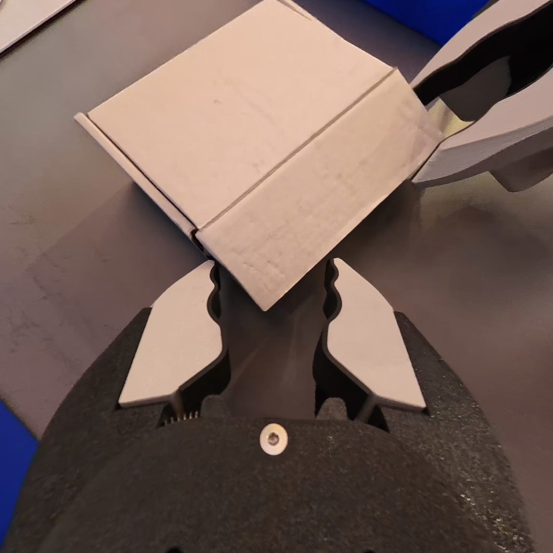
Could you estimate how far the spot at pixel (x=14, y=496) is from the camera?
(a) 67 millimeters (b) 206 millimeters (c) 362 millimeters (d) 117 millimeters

(d)

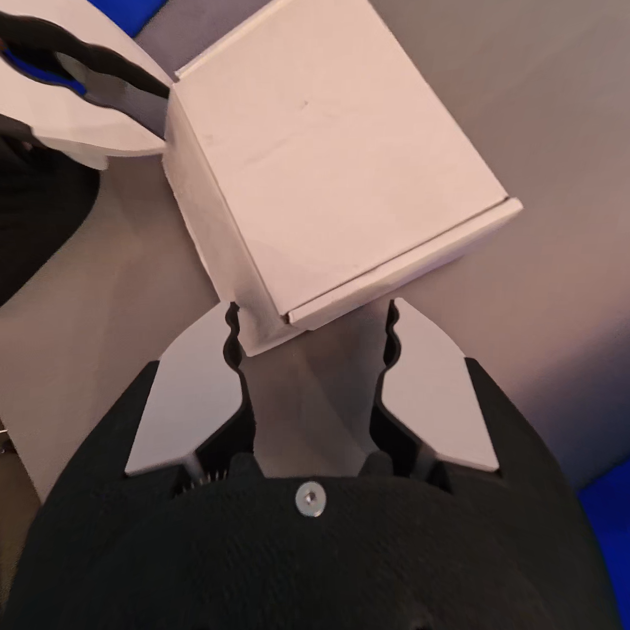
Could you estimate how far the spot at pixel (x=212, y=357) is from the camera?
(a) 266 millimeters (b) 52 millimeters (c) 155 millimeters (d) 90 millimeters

(d)

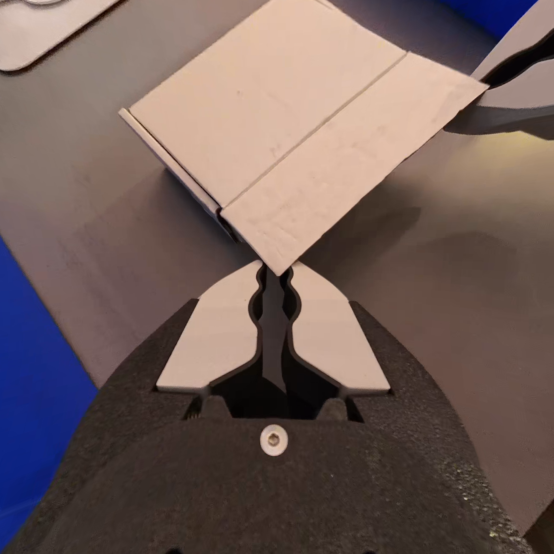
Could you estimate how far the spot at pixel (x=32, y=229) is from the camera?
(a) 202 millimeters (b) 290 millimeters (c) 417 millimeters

(a)

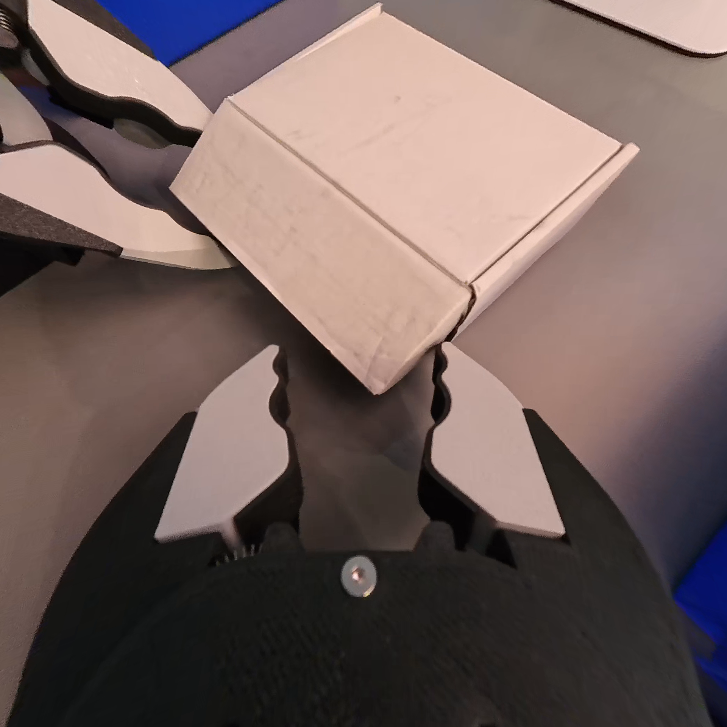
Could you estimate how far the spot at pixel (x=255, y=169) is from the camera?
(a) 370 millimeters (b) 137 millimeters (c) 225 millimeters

(b)

